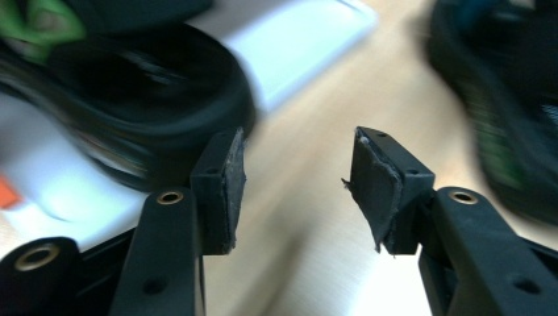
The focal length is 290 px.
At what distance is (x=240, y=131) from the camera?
10.2cm

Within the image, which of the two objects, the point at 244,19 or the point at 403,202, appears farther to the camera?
the point at 244,19

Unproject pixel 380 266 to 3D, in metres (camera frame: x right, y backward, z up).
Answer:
(0.045, -0.125, -0.048)

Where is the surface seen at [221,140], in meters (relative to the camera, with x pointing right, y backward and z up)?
(-0.019, -0.093, 0.006)

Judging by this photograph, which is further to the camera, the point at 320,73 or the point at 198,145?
the point at 320,73

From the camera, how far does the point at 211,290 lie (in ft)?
0.360

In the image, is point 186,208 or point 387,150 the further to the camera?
point 387,150

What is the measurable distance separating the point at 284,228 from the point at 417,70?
0.520 feet

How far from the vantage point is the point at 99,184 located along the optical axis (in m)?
0.116

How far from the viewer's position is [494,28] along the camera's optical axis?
6.83 inches

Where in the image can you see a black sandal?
[132,99]

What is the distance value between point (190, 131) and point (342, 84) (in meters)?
0.121

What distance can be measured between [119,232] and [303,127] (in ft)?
0.336

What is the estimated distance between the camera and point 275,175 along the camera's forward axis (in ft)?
0.464

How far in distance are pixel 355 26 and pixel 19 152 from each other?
20.6 centimetres

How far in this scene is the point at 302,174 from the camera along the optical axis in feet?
0.473

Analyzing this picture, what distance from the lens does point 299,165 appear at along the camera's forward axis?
0.483 feet

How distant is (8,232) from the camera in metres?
0.109
